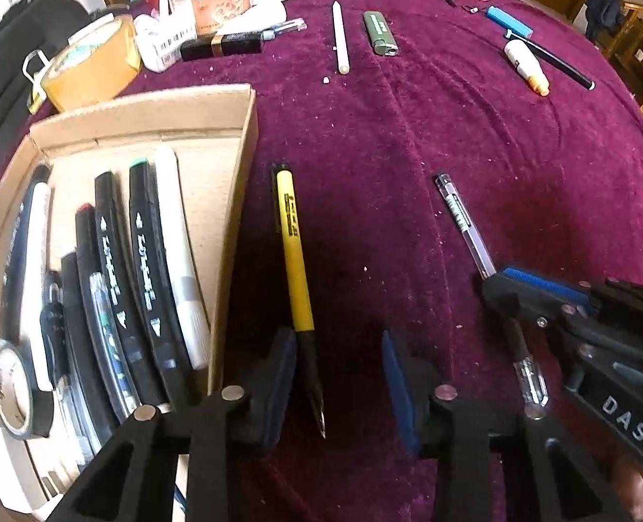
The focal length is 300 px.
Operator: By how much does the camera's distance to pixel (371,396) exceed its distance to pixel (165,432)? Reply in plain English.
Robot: From the viewpoint, pixel (371,396) is farther than pixel (165,432) by approximately 6.1 cm.
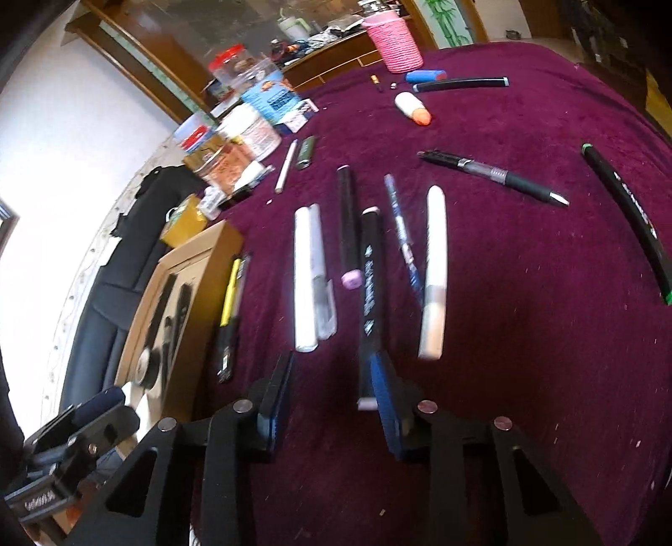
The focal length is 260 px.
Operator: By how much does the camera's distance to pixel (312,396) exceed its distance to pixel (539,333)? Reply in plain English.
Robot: From the viewpoint, pixel (312,396) is farther than pixel (539,333) by approximately 5.5 cm.
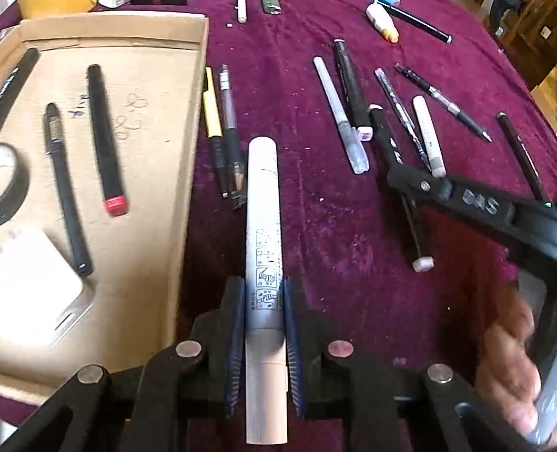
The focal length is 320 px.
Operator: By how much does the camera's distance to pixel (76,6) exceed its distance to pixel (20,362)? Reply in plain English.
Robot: From the viewpoint, pixel (76,6) is farther than pixel (20,362) by approximately 13.3 cm.
